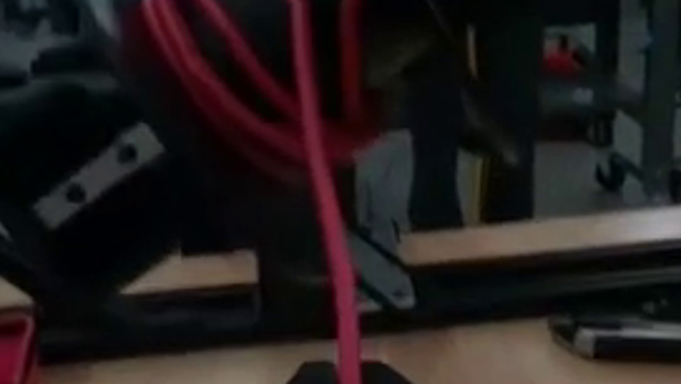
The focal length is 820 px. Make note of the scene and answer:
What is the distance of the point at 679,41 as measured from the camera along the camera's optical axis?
8.378 feet

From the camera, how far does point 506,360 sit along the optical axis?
539 mm

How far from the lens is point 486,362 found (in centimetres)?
53.7

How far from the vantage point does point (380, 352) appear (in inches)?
22.15

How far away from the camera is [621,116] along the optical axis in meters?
3.174

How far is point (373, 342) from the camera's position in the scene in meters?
0.574

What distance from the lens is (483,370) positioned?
0.531 meters

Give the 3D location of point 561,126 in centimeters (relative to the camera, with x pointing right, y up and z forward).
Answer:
(86.3, 25.1, 336.3)

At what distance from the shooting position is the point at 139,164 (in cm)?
23.0

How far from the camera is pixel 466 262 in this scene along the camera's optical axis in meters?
0.651

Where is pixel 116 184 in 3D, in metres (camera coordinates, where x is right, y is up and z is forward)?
(-0.065, 0.002, 0.233)

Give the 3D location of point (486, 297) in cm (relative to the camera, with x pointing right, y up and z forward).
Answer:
(10.2, -7.7, 59.3)
